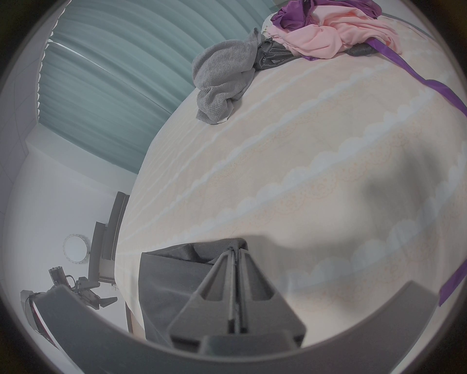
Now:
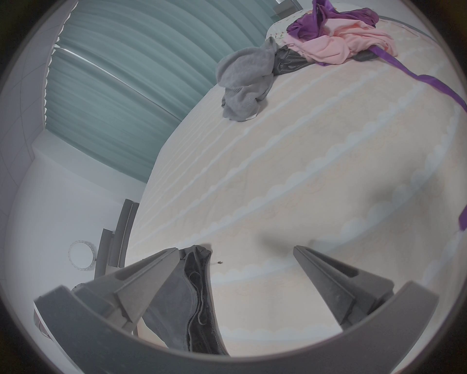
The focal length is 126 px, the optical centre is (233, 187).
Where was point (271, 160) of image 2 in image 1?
[227, 177]
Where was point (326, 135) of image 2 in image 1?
[290, 152]
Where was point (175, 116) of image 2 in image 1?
[166, 110]
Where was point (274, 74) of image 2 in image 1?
[256, 70]
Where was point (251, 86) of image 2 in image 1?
[223, 85]
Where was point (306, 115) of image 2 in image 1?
[273, 123]
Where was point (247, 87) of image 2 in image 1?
[217, 87]
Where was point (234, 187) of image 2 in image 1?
[193, 201]
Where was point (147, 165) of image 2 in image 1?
[139, 158]
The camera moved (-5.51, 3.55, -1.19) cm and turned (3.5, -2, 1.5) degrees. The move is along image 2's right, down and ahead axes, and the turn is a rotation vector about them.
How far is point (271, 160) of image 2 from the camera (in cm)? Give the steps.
Match in image 1: (227, 177)
Lens distortion: small
With the camera's turn undone = (227, 177) rotated by (-3.5, 2, -1.5) degrees = (231, 185)
Shift in x = 231 - 271 = -40 px
Pixels from centre = 231 - 233 = -2 px
Depth = (focal length · move right - pixels from centre · move ahead) / shift = (126 · (-5.51) - (-2) · (-1.19)) / (-40) = (-694.26 - 2.38) / (-40) = -696.64 / (-40) = 17.4 cm
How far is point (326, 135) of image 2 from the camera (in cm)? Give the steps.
Match in image 1: (290, 152)
Lens distortion: too large to triangulate
Estimated depth ≈ 12.6 cm
